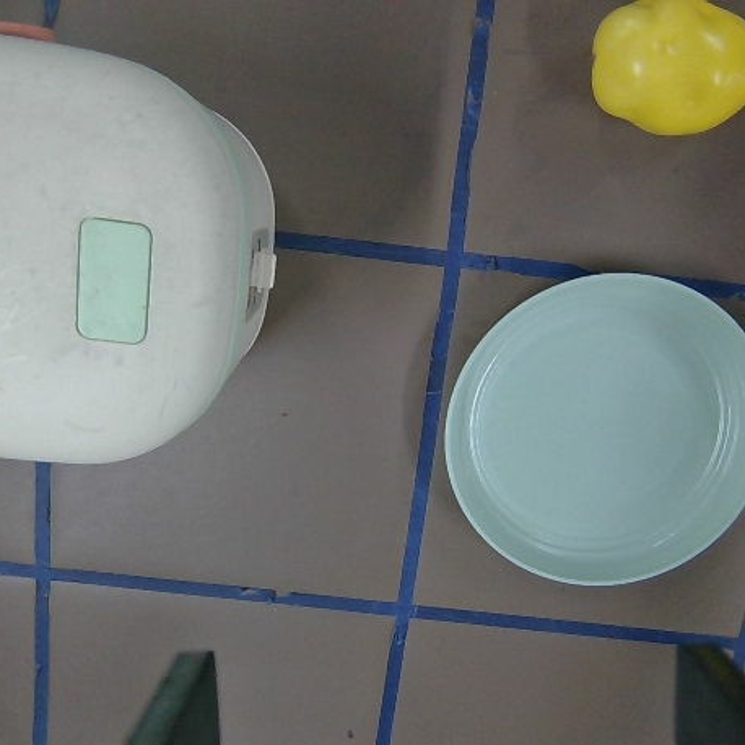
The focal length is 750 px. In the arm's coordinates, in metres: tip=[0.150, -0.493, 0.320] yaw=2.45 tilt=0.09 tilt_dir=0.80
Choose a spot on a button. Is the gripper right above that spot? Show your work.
Button: pixel (113, 248)
Spot straight below the gripper: (410, 390)
Error right in the image ~ -0.110 m
Error up in the image ~ 0.089 m
Image right, in the arm's axes = (cos(yaw), sin(yaw)) = (cos(2.45), sin(2.45)) = (-0.770, 0.638)
Image up, in the arm's axes = (-sin(yaw), cos(yaw)) = (-0.638, -0.770)
Move = error right * image right + error up * image up = -0.110 * (-0.770, 0.638) + 0.089 * (-0.638, -0.770) = (0.028, -0.139) m
Goal = tip + move = (0.150, -0.493) + (0.028, -0.139) = (0.178, -0.632) m
Distance to move = sqrt(0.028**2 + (-0.139)**2) = 0.142 m
Lined up (within 0.02 m)? 0.142 >= 0.02, so no
